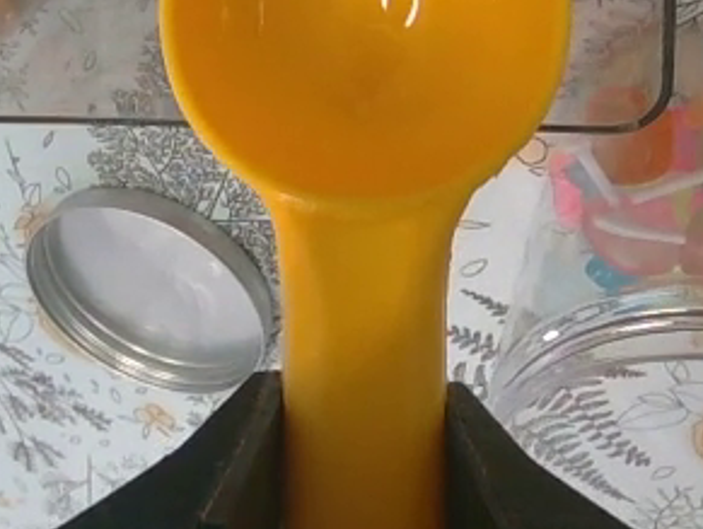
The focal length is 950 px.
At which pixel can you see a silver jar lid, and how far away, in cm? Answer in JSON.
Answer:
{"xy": [150, 286], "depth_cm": 32.8}

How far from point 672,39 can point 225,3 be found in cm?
11.0

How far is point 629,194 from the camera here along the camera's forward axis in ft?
0.684

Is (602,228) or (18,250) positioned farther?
(18,250)

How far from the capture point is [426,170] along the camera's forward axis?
13.0cm

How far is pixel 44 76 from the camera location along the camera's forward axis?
0.901 ft

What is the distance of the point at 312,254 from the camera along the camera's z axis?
128mm

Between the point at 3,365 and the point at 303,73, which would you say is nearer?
the point at 303,73

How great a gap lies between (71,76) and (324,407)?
18.2 centimetres

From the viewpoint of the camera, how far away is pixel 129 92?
27.1cm

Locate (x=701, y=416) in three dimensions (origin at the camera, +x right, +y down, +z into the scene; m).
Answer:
(0.109, 0.047, 0.292)

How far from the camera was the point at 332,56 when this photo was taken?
140 mm

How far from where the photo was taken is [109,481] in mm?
436

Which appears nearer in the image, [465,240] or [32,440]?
[465,240]

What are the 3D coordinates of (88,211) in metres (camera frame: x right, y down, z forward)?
(-0.086, -0.017, 0.310)

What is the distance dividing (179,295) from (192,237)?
0.038m

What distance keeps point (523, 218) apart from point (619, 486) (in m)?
0.122

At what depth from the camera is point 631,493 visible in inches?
12.97
